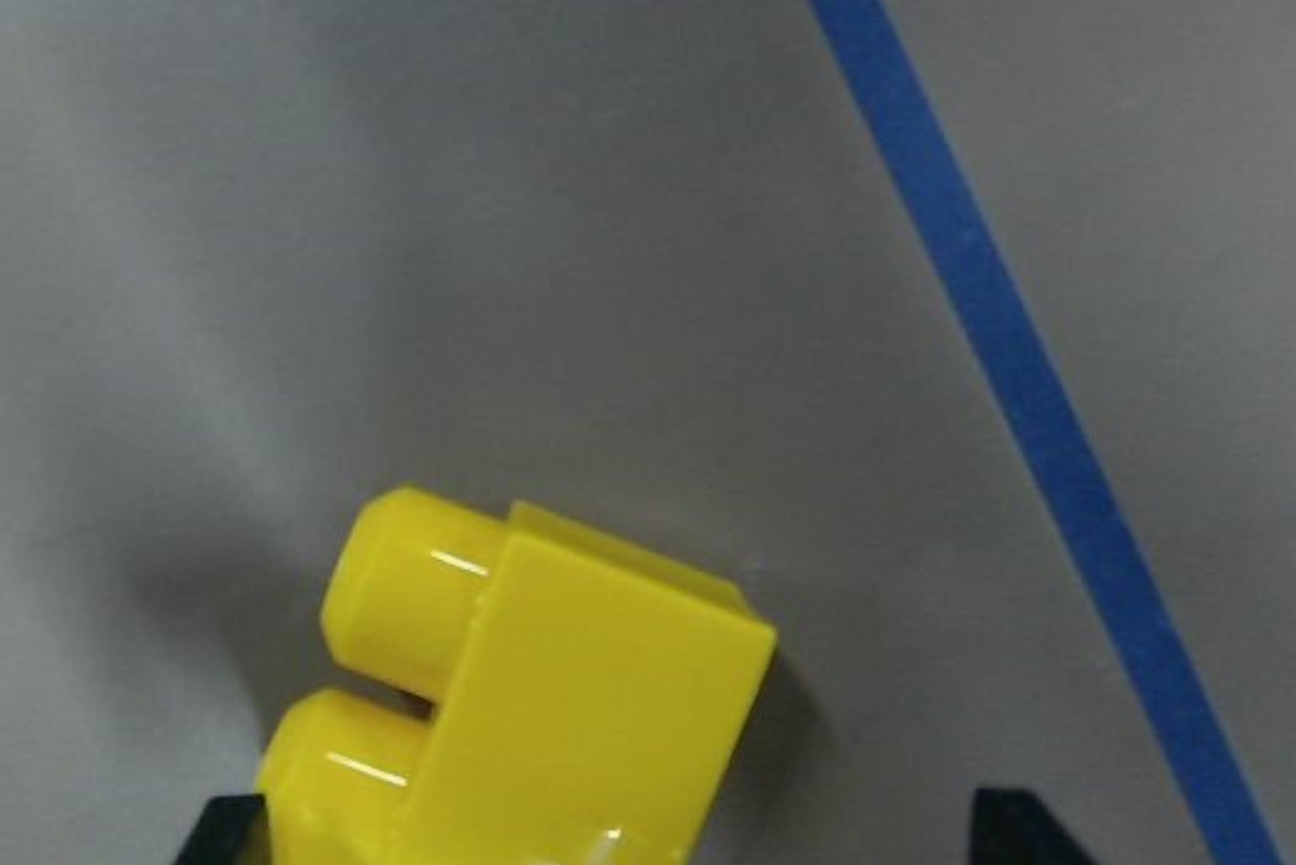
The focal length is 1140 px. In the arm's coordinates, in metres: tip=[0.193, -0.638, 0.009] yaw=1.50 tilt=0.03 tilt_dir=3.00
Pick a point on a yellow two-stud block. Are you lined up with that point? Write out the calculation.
Yellow two-stud block: pixel (506, 836)
Spot straight below the gripper: (624, 807)
Gap right in the picture ≈ -0.016 m
Gap up in the picture ≈ 0.005 m, after correcting for the viewing angle (in raw pixels, the point is below the landing spot)
Picture right, in the arm's axes = (cos(yaw), sin(yaw)) = (cos(1.50), sin(1.50)) = (0.071, 0.997)
Picture up, in the arm's axes = (-sin(yaw), cos(yaw)) = (-0.997, 0.071)
Move = gap right × picture right + gap up × picture up = -0.016 × (0.071, 0.997) + 0.005 × (-0.997, 0.071) = (-0.006, -0.016) m
Target = tip + move = (0.193, -0.638) + (-0.006, -0.016) = (0.187, -0.654) m
Length of the move = √((-0.006)² + (-0.016)²) = 0.017 m
Lined up (within 0.02 m)? 0.017 < 0.02, so yes
